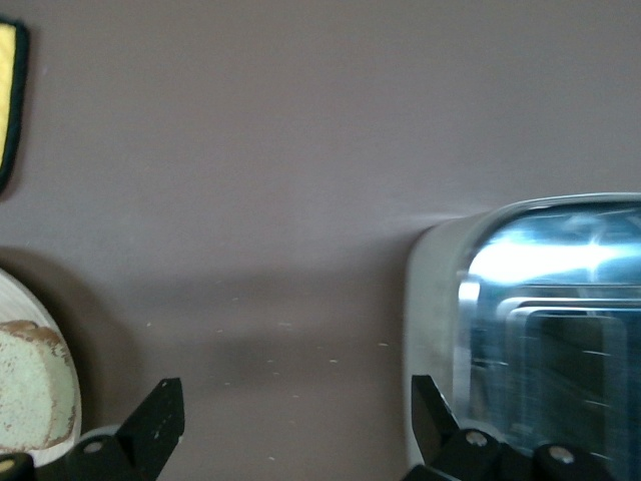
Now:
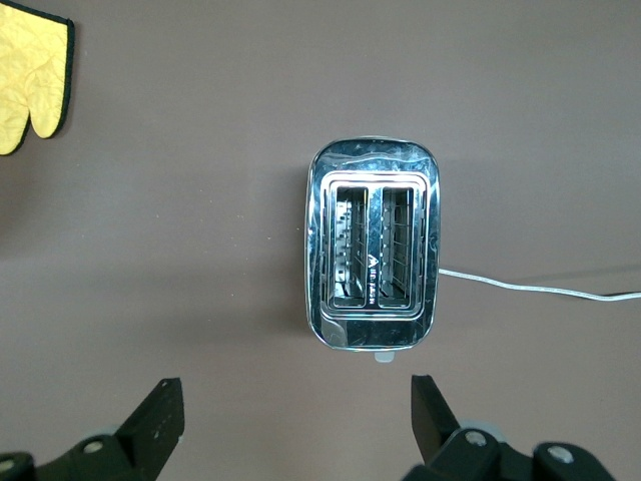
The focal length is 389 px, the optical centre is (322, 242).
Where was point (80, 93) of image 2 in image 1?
[35, 132]
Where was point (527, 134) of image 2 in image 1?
out of view
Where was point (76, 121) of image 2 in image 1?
[28, 175]
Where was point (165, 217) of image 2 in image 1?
[162, 326]
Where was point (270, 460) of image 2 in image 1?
out of view
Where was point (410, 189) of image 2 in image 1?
out of view
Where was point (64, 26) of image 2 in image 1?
[11, 29]
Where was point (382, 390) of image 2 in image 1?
out of view
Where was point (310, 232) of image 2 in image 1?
hidden
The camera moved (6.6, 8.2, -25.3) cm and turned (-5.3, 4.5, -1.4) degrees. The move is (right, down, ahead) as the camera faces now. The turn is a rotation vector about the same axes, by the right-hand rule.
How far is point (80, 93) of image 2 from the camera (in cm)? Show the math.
In image 1: (35, 132)
Lens distortion: small
Without the rotation = (35, 132) rotated by (5.3, -4.5, 1.4) degrees = (-23, 75)
Shift in x = -23 - 80 = -103 px
Pixels from centre = -23 - 322 = -345 px
Depth = (focal length · move right - pixels from centre · move ahead) / shift = (389 · 6.6 - (-345) · (-25.3)) / (-103) = (2567.4 - 8728.5) / (-103) = -6161.1 / (-103) = 59.8 cm
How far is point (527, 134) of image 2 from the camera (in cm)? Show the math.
In image 1: out of view, so can't triangulate
Depth ≈ 61.4 cm
